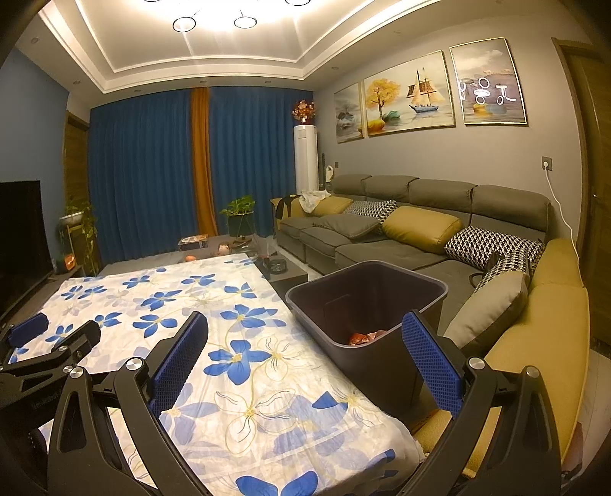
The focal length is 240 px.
**Question:** For the dark rectangular bin at pixel column 366, row 317 and the long grey sofa at pixel column 400, row 247, whose distance to the camera is larger?
**Answer:** the long grey sofa

**Question:** Which one is farther, camera-wise: the spot at pixel column 371, row 191 or the spot at pixel column 228, row 169?
**Answer:** the spot at pixel column 228, row 169

**Question:** The spot at pixel column 124, row 266 or the spot at pixel column 166, row 240, which one's closer?
**Answer:** the spot at pixel column 124, row 266

**Question:** Between the long grey sofa at pixel column 400, row 247 and the dark rectangular bin at pixel column 366, row 317, how far is it? I need it in feet.
**Answer:** approximately 4.1 feet

